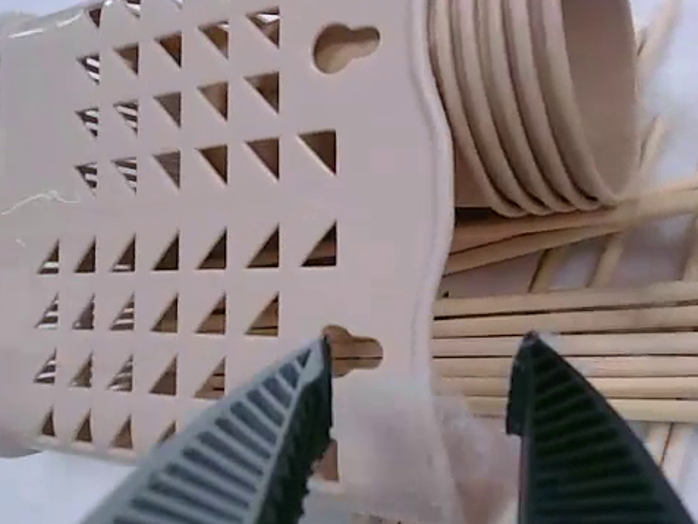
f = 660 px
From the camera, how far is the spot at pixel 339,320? Depth: 0.162 metres.
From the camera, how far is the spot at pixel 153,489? Depth: 0.092 metres.
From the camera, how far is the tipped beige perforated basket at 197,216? Depth: 0.190 metres.
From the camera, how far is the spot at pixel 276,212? Depth: 0.174 metres.
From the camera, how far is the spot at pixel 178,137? Depth: 0.194 metres.
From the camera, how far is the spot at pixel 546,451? Depth: 0.096 metres.
